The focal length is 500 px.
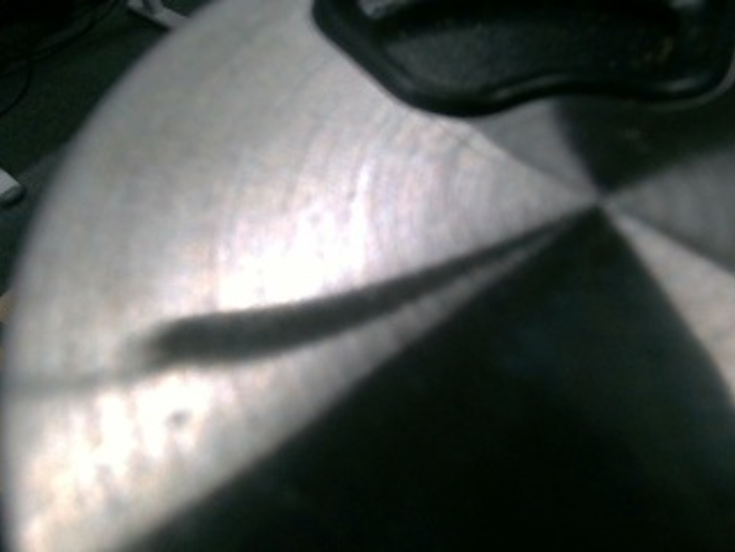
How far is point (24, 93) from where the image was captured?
1.688 m

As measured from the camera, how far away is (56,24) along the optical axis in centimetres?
187.1

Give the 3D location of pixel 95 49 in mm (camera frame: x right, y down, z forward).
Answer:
(-927, -776, 1775)

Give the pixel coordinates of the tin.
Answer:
(299, 231)

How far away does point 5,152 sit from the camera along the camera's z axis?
155.6 cm

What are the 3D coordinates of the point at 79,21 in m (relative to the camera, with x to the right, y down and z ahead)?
(-1.030, -0.912, 1.865)

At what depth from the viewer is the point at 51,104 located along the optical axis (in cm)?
165.0

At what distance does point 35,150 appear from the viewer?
1548mm

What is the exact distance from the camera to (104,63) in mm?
1733

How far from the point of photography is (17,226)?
4.799 ft

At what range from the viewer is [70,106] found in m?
1.634
